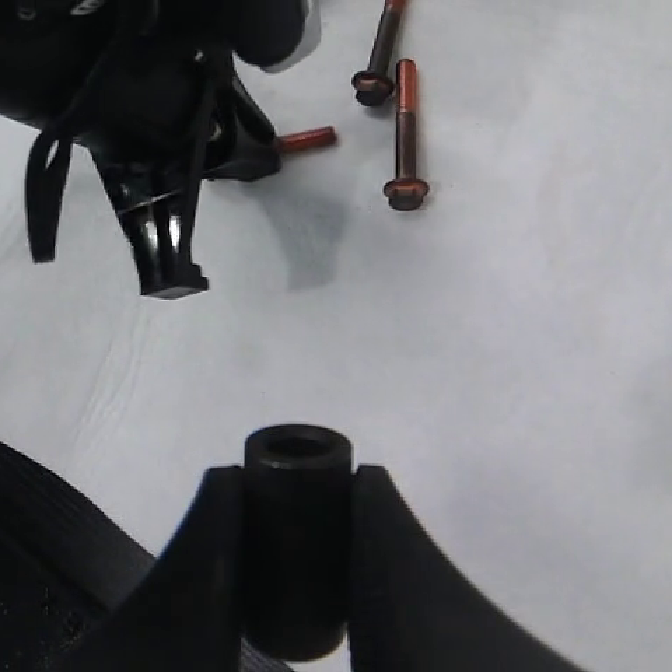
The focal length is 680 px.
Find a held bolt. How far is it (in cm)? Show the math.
Pixel: (304, 137)
Opposite edges: (278, 146), (336, 134)
Span in pixels = sqrt((336 - 278)**2 + (146 - 134)**2) = 59 px
Physical span ~ 2.8 cm
Depth = focal length * physical span / span in pixels = 680 * 2.8 / 59 = 32.3 cm
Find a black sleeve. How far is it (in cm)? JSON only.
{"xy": [297, 548], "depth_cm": 10.9}
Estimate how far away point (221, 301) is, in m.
0.314
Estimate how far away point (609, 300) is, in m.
0.257
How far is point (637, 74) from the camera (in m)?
0.268
